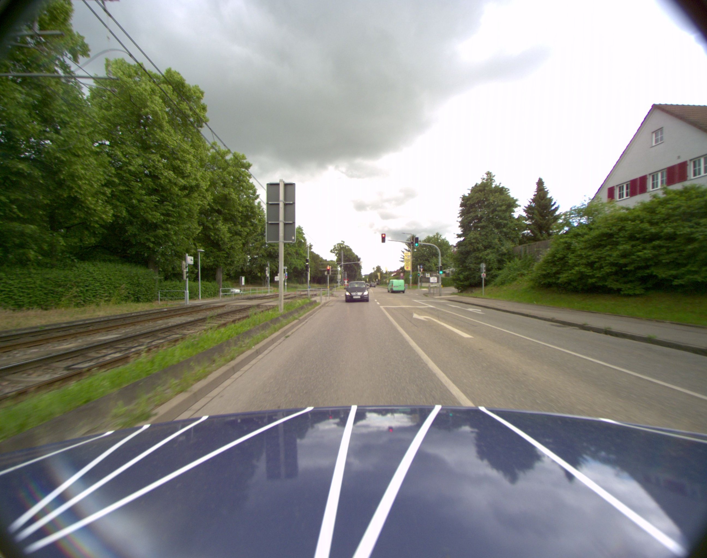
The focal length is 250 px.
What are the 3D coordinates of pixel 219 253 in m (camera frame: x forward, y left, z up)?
(22.84, 12.45, 2.59)

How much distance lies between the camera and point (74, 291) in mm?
11501

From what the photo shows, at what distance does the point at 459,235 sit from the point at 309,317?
22.5 metres

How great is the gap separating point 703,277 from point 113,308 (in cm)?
2438

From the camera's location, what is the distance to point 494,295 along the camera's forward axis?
20148mm

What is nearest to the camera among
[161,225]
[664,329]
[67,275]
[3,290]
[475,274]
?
[664,329]

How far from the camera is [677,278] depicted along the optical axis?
28.5 feet

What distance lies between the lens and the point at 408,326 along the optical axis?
28.4 feet

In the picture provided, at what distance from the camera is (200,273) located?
24.5 meters

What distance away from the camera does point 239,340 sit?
5.47 metres

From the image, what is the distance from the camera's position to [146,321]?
1127 cm

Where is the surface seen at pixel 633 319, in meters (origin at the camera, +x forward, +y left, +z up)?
(8.94, -10.04, -1.35)

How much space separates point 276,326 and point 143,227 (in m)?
13.1

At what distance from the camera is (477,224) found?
2526 cm

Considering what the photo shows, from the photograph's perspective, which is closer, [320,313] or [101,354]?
[101,354]

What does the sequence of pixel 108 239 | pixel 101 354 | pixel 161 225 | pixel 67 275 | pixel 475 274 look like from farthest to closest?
pixel 475 274 → pixel 108 239 → pixel 161 225 → pixel 67 275 → pixel 101 354

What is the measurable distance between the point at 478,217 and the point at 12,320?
3061 centimetres

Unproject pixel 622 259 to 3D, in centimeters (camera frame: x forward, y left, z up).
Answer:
(1031, -1111, 91)

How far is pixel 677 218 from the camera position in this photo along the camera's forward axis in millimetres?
8883

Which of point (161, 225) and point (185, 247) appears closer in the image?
point (161, 225)

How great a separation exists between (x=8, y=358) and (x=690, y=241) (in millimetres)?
19762

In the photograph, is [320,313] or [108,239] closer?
[320,313]

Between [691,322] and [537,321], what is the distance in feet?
12.7
